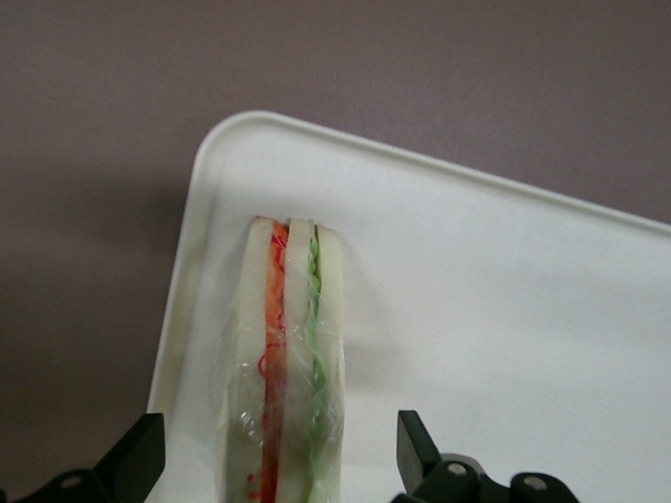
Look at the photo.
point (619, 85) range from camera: 8.7 inches
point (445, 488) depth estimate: 3.8 inches
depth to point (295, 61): 8.4 inches
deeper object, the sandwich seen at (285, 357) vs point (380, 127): point (380, 127)
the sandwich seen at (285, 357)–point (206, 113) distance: 5.4 inches
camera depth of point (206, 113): 8.6 inches
